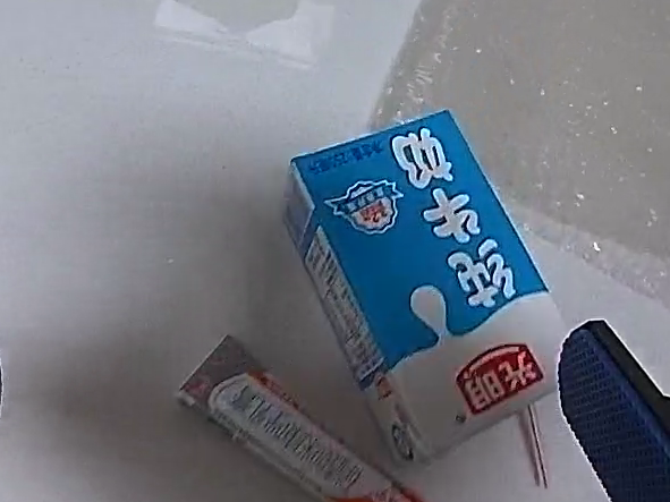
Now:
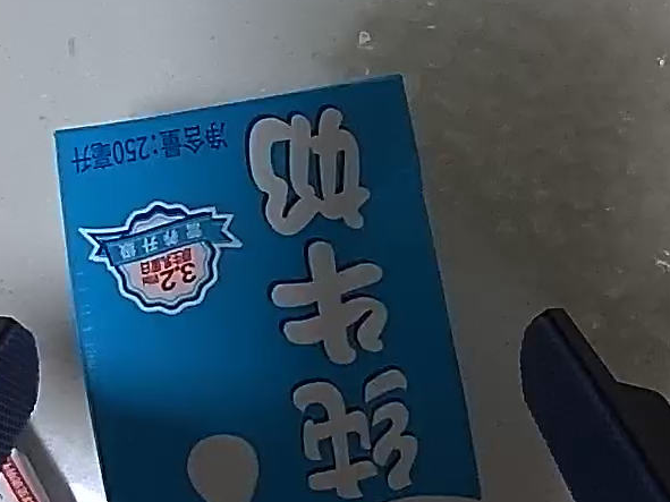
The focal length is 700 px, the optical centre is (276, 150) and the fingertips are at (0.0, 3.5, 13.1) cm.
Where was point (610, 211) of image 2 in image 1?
[541, 172]
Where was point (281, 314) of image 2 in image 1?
[430, 224]
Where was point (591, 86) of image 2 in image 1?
[511, 111]
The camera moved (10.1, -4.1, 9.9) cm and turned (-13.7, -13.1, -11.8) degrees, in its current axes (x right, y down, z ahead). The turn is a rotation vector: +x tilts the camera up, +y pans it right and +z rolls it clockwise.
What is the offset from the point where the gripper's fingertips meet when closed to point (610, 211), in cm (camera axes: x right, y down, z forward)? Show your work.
In image 1: (541, 172)
Lens distortion: noticeable, but triangulation still works here
With the camera's turn undone = (541, 172) rotated by (13.7, 13.1, 11.8) degrees = (756, 75)
Shift in x = 756 - 610 = 146 px
Pixels from centre = 756 - 276 = 480 px
Depth = (focal length * move right - pixels from centre * move ahead) / shift = (700 * 10.1 - 480 * 9.9) / 146 = (7070 - 4752) / 146 = 2318 / 146 = 15.9 cm
Right of the camera ~ 8.3 cm
Down from the camera ~ 1.5 cm
Offset = (right, down, depth) - fingertips = (8.3, 1.5, 15.9) - (0.0, 3.5, 13.1) = (8.3, -2.0, 2.8) cm
Is that point where the fingertips would close? no
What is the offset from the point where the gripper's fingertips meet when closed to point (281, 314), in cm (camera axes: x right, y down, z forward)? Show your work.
In image 1: (430, 224)
Lens distortion: small
With the camera's turn undone = (430, 224) rotated by (13.7, 13.1, 11.8) degrees = (606, 105)
Shift in x = 606 - 281 = 325 px
Pixels from centre = 606 - 276 = 330 px
Depth = (focal length * move right - pixels from centre * move ahead) / shift = (700 * 10.1 - 330 * 9.9) / 325 = (7070 - 3267) / 325 = 3803 / 325 = 11.7 cm
Right of the camera = (x - centre x) * depth / focal length = (281 - 276) * 11.7 / 700 = 0.1 cm
Down from the camera = (y - centre y) * depth / focal length = (314 - 150) * 11.7 / 700 = 2.7 cm
Offset = (right, down, depth) - fingertips = (0.1, 2.7, 11.7) - (0.0, 3.5, 13.1) = (0.1, -0.8, -1.4) cm
Is that point where the fingertips would close? maybe
